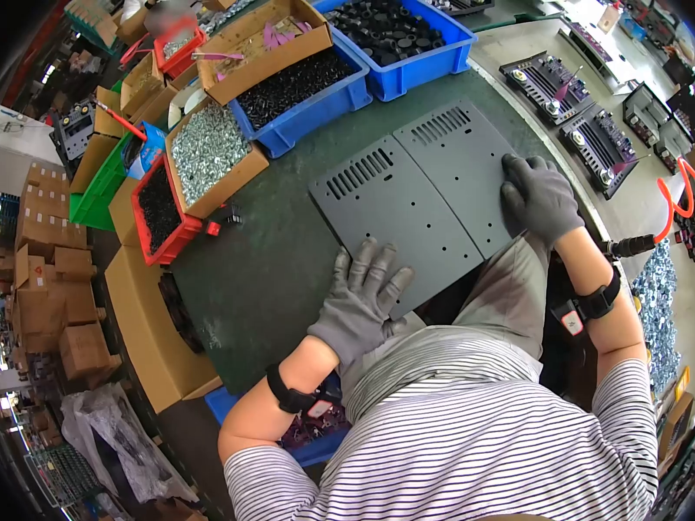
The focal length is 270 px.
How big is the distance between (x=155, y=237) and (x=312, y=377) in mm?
409

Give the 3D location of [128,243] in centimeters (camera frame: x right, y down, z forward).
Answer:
(-75.4, -6.6, 68.8)

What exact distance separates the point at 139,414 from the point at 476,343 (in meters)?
2.528

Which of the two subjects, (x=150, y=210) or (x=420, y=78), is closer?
(x=420, y=78)

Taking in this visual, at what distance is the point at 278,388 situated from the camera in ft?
0.985

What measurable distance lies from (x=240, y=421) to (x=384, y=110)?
0.506 m

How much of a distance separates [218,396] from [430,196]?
74.1cm

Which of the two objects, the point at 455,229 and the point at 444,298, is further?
the point at 444,298

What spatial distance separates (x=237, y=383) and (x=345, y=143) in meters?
0.436

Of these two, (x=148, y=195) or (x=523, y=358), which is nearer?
(x=523, y=358)

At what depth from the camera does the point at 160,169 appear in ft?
1.401

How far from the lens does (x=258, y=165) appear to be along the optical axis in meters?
0.403

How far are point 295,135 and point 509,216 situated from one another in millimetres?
349

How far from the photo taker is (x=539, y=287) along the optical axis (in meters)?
0.450

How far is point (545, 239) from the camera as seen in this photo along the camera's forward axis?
26.6 centimetres

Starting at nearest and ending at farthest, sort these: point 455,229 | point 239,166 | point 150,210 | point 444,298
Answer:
point 455,229 < point 239,166 < point 150,210 < point 444,298

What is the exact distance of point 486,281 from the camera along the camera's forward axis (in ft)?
1.676

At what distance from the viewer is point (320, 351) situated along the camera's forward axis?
0.311 metres

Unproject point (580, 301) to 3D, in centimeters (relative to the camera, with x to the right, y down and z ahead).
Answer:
(30.4, 5.1, 24.7)

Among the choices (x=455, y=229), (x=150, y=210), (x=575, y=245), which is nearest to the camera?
(x=575, y=245)

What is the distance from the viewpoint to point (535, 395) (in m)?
0.203

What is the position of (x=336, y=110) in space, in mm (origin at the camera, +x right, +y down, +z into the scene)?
(-19, -240, 380)

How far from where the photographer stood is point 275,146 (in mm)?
392
